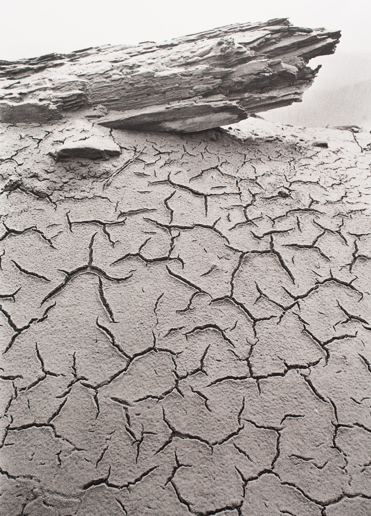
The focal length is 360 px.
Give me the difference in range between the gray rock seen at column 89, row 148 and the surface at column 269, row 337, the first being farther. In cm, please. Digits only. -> 29.1
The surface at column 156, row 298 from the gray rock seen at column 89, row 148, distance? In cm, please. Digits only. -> 56.5
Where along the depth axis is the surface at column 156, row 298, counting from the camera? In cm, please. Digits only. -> 89.1
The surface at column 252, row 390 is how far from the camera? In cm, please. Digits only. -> 78.2
